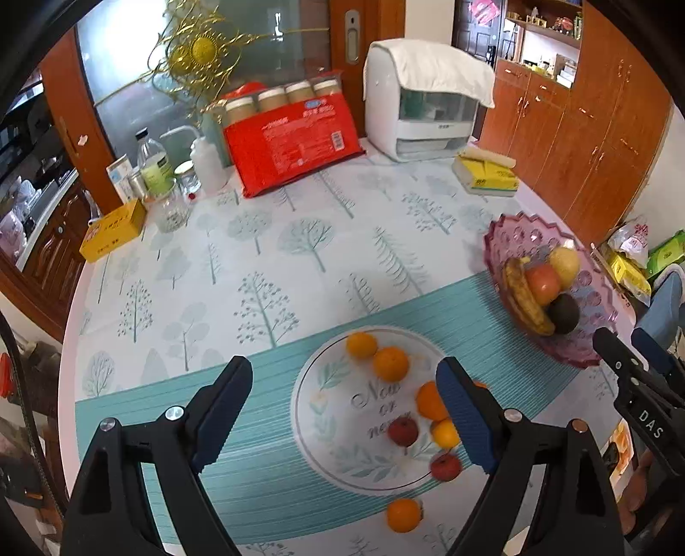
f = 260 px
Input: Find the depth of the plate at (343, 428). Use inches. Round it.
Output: ~10 inches
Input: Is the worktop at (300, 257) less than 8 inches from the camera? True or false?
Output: false
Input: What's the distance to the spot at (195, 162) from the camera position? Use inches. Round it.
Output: ~18 inches
